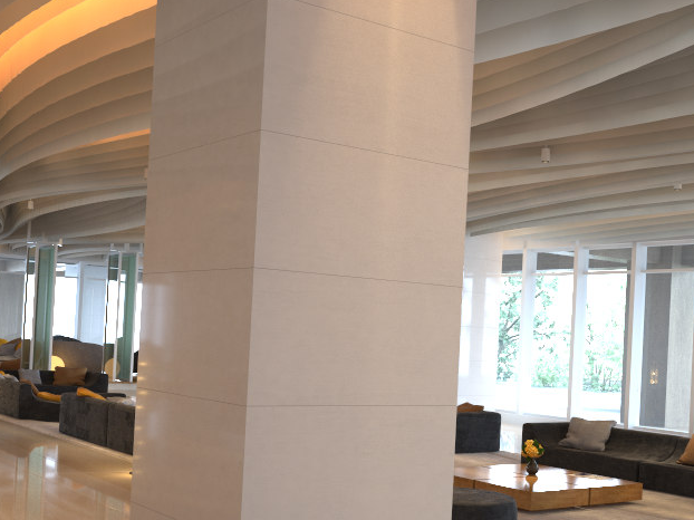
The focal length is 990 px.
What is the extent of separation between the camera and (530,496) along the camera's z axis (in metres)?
8.95

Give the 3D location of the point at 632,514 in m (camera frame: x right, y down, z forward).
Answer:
(2.72, 2.43, 9.15)

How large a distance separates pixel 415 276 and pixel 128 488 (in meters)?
5.71

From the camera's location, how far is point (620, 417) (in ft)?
57.2

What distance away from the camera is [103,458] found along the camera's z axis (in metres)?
11.8

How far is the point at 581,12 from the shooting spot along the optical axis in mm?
6123

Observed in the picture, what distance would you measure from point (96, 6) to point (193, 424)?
449 centimetres

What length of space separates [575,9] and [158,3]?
251cm

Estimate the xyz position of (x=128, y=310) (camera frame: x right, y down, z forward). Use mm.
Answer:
(-5404, 1280, 24984)

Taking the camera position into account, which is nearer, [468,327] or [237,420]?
[237,420]

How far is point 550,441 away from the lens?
1240cm

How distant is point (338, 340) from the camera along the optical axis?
475cm

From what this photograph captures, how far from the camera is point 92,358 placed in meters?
26.5

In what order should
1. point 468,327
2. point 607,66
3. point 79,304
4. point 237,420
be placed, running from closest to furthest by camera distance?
1. point 237,420
2. point 607,66
3. point 468,327
4. point 79,304

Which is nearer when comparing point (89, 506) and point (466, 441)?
point (89, 506)

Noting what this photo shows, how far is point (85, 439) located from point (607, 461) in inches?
269

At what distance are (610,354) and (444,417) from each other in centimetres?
1342

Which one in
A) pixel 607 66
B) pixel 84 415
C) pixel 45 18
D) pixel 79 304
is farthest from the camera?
pixel 79 304

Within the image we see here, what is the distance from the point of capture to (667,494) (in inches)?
415

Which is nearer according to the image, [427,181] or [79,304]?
[427,181]

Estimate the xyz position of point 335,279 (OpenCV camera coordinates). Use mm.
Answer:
(-55, 95, 4753)

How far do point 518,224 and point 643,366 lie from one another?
3.54 m

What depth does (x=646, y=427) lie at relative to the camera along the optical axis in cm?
1686
